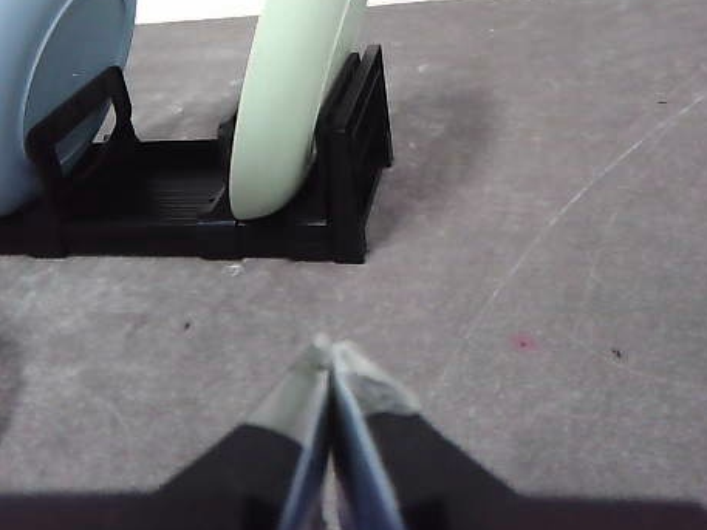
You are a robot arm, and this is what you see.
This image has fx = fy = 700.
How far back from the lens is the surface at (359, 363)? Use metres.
0.119 m
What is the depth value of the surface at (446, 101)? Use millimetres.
518 mm
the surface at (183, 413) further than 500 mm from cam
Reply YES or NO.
NO
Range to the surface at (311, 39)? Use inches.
10.9 in
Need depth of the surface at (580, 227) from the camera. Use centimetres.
36.8 cm
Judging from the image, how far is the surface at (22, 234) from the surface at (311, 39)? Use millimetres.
228 mm
